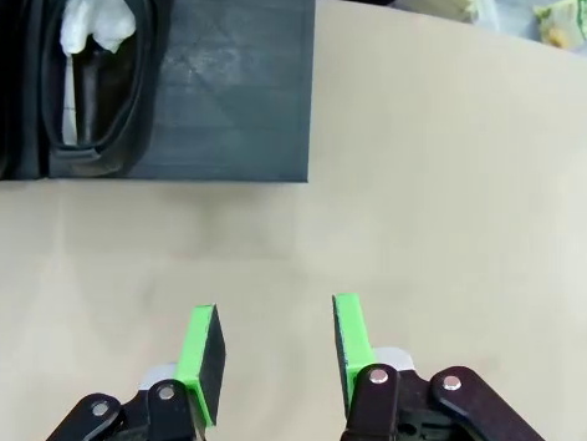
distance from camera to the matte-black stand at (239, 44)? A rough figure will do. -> 34 centimetres
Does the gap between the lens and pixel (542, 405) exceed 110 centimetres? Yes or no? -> no
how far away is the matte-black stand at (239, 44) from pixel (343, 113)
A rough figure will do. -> 14 centimetres
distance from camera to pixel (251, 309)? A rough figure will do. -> 41 centimetres
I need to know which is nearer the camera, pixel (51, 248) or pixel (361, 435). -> pixel (361, 435)
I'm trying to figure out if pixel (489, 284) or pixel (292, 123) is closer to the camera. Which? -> pixel (292, 123)
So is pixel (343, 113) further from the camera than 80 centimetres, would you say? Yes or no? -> no
